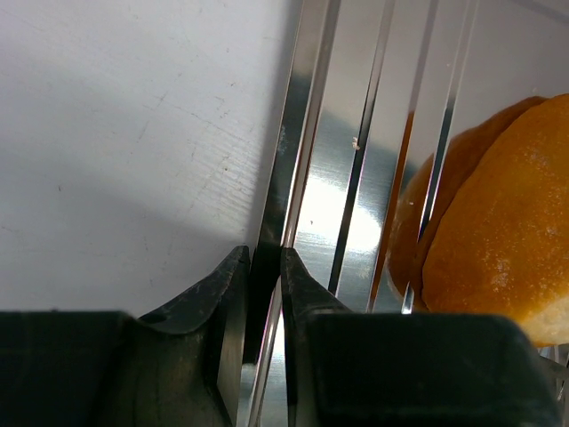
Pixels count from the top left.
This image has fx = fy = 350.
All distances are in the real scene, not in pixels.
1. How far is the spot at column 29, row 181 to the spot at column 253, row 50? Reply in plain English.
As the crow flies, the spot at column 29, row 181 to the spot at column 253, row 50 is 10.1cm.
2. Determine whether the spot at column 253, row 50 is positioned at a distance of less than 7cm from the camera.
no
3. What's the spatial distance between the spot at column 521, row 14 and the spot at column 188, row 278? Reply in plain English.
The Euclidean distance from the spot at column 521, row 14 to the spot at column 188, row 278 measures 20.2cm.
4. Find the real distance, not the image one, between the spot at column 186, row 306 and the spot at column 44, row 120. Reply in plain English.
The Euclidean distance from the spot at column 186, row 306 to the spot at column 44, row 120 measures 9.6cm.
